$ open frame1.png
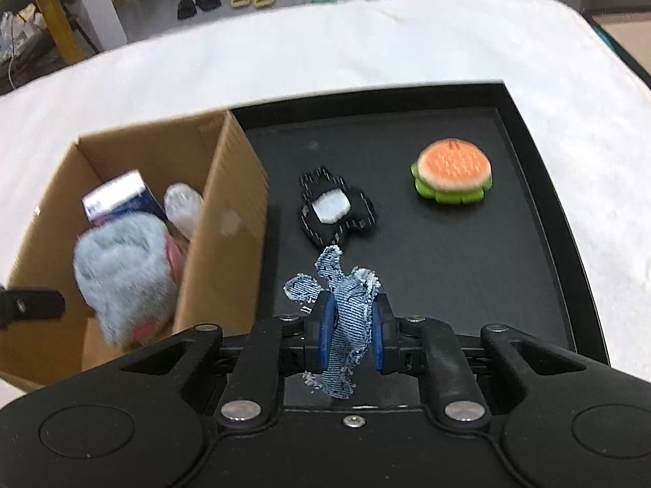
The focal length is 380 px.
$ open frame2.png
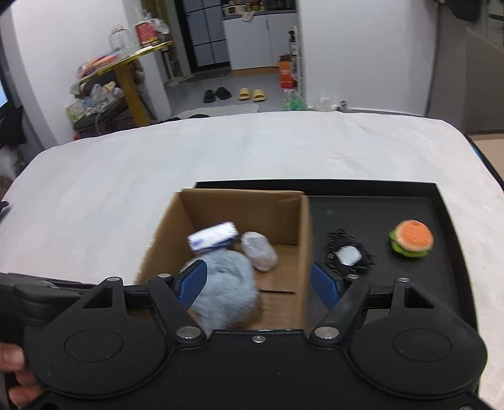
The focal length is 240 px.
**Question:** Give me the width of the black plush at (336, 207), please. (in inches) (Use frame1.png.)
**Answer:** I'd say 2.0 inches.

